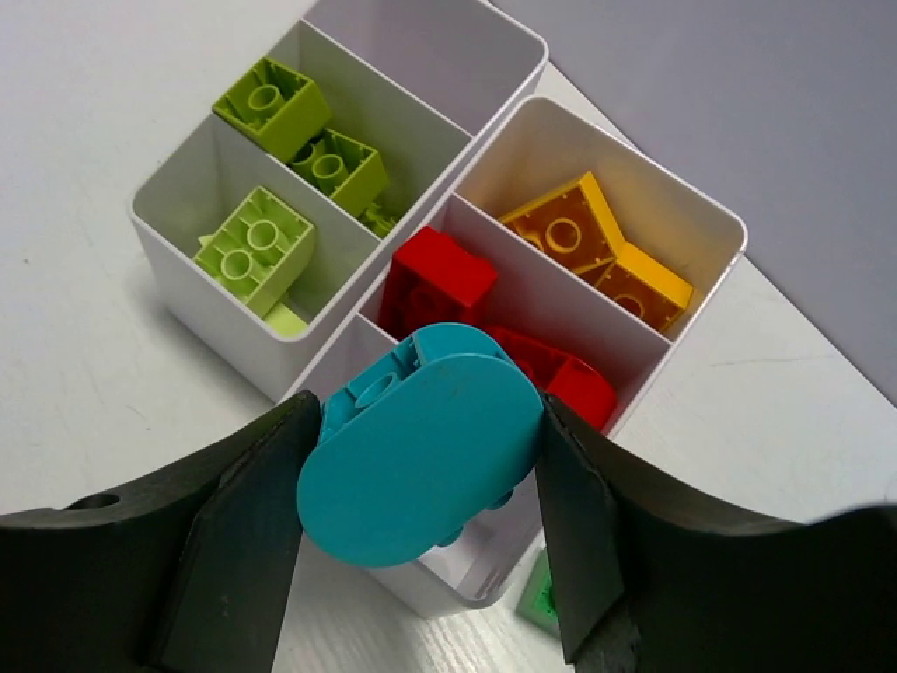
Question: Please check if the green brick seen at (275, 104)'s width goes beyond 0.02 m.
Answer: yes

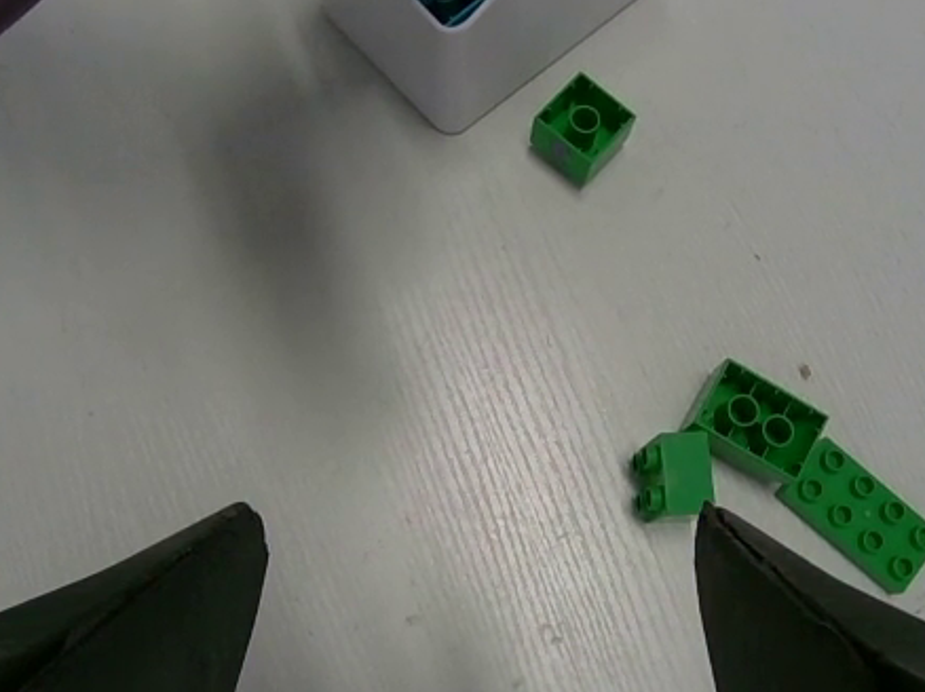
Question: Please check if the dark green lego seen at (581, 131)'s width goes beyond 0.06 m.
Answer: no

